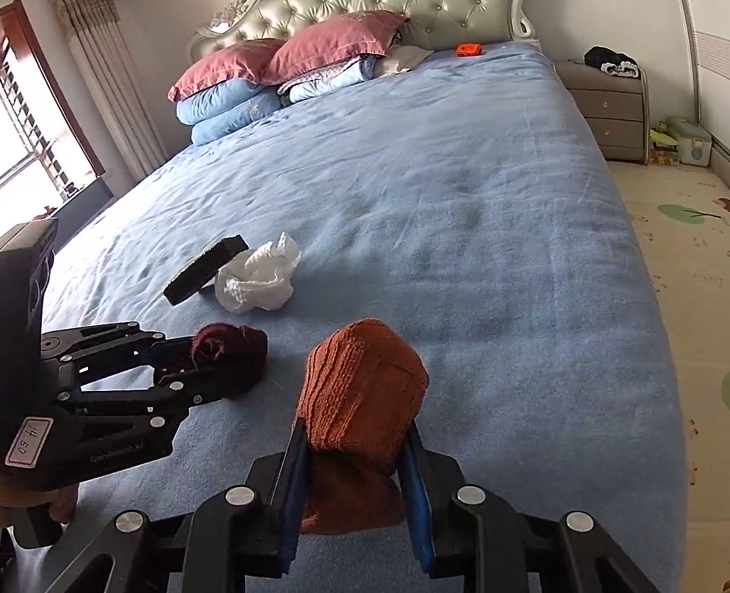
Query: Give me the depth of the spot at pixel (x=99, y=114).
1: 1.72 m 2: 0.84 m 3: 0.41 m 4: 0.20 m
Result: 1
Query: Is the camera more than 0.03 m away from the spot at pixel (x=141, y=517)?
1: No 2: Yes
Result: 2
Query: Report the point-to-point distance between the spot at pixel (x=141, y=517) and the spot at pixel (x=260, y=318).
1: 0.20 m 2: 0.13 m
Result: 1
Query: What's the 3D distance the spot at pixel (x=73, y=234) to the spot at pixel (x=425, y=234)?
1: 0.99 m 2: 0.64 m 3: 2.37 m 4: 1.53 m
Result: 3
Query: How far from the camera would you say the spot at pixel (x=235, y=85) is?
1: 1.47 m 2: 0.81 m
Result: 1
